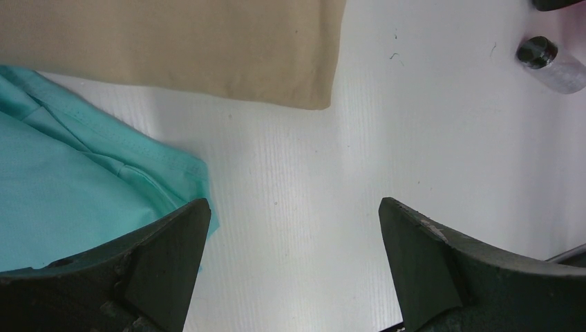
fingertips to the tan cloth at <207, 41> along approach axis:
0.12 m
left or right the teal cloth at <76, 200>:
Left
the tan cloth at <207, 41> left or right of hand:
Left
